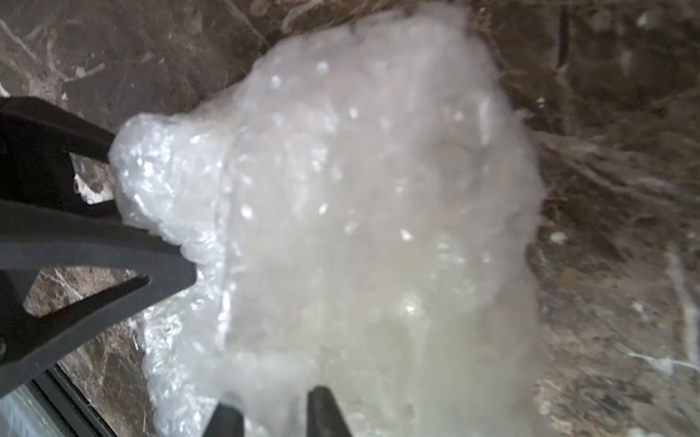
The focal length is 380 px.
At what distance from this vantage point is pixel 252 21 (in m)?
0.156

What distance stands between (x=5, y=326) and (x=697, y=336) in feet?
0.696

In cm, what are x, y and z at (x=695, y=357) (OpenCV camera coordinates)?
(10.1, 3.8, 14.0)

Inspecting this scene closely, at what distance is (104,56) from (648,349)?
26.6cm

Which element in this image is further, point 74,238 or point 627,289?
point 627,289

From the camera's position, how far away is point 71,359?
0.271 meters

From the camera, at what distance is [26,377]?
0.107 metres

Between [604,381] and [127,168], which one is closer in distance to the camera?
[127,168]

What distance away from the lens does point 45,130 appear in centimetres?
12.7

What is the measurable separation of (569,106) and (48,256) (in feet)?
0.534

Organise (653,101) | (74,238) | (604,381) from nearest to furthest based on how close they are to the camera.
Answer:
1. (74,238)
2. (653,101)
3. (604,381)

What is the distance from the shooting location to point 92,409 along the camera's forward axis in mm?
276

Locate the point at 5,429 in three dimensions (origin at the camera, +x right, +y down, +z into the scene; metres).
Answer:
(-0.359, 0.208, 0.341)

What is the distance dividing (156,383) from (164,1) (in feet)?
0.534

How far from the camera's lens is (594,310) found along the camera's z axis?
0.145 meters

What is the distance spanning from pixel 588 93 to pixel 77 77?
0.249 m

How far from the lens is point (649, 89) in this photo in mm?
126

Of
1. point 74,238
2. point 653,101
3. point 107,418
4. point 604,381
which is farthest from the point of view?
point 107,418

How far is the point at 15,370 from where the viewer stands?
0.104 metres

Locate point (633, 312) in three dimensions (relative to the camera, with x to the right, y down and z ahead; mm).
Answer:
(87, 27, 142)

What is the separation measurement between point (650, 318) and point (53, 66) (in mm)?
308

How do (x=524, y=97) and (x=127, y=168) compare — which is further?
(x=524, y=97)

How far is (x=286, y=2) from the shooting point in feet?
0.491
